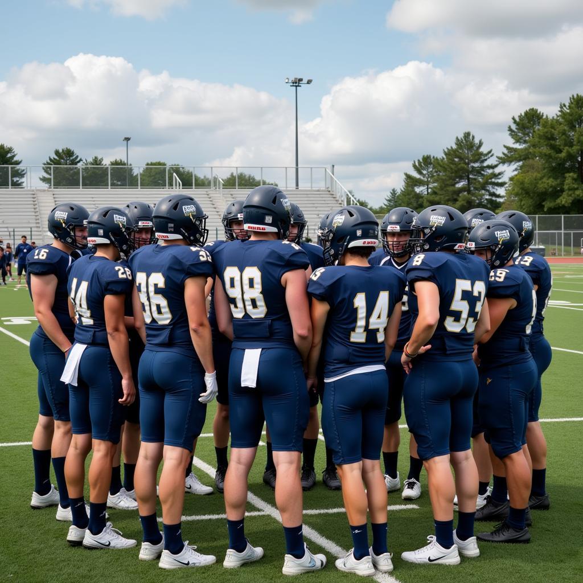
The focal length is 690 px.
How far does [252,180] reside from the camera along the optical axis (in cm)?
3866

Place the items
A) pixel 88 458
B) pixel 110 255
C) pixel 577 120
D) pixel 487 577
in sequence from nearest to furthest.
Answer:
1. pixel 487 577
2. pixel 110 255
3. pixel 88 458
4. pixel 577 120

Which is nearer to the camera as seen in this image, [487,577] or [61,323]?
[487,577]

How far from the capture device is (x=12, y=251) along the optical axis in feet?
121

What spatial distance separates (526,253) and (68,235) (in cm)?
358

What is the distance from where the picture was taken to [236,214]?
615 cm

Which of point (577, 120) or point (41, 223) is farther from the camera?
point (577, 120)

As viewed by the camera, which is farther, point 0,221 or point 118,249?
point 0,221

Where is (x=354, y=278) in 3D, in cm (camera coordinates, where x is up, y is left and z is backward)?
(8, -38, -421)

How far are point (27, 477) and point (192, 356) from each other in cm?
260

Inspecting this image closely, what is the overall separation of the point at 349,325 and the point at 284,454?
2.91 feet

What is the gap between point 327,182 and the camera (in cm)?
4050

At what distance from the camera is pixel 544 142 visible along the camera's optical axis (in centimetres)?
5831

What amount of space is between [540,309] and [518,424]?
1.13 m

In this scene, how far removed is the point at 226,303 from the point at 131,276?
27.3 inches

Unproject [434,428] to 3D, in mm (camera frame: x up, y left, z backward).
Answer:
(-874, -907, -4410)

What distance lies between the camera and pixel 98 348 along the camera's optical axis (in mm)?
4680

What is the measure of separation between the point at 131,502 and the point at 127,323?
1551 millimetres

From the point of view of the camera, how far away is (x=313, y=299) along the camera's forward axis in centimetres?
429

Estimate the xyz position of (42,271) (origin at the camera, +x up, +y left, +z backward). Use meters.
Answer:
(0.15, 1.81, -5.04)

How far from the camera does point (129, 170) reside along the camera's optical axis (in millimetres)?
38250

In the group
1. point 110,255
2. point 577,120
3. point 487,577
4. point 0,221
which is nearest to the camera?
point 487,577

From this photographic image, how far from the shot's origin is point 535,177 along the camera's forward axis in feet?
193
